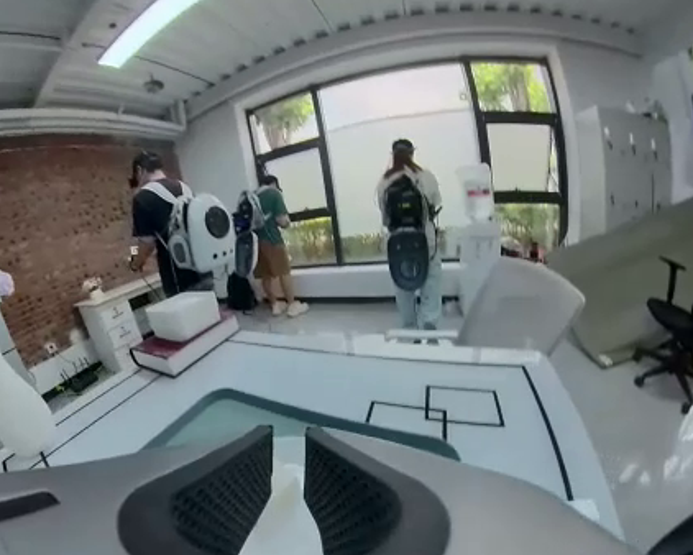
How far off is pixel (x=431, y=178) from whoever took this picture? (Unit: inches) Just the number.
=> 74.6
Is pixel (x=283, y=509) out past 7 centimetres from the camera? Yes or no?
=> yes
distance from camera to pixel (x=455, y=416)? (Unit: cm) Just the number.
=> 27.7
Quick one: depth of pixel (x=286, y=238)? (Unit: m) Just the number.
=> 3.271
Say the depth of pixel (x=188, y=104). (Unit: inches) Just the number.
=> 104.8
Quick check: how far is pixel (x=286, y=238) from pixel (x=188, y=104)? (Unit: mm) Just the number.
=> 2357
